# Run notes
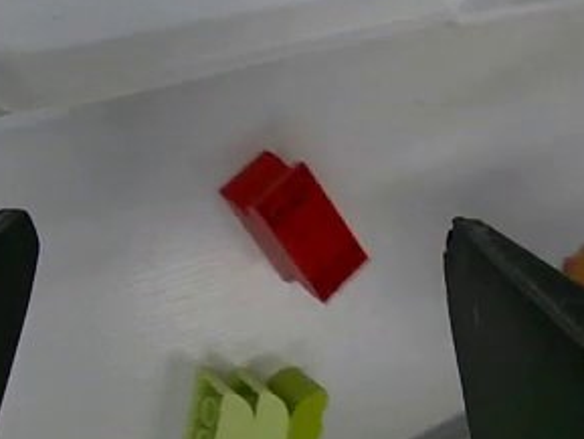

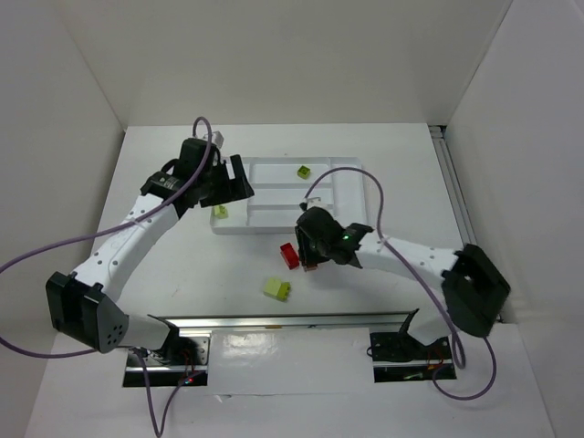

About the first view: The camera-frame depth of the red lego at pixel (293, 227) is 36.0 centimetres.
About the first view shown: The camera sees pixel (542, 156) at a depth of 48.5 centimetres.
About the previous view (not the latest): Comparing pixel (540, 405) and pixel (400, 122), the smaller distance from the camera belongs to pixel (540, 405).
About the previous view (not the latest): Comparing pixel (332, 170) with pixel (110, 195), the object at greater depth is pixel (332, 170).
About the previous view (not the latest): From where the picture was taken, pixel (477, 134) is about 45.4 centimetres away.
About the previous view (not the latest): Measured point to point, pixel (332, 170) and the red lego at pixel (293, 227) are 5.9 centimetres apart.
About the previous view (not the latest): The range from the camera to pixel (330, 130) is 40.2 centimetres.
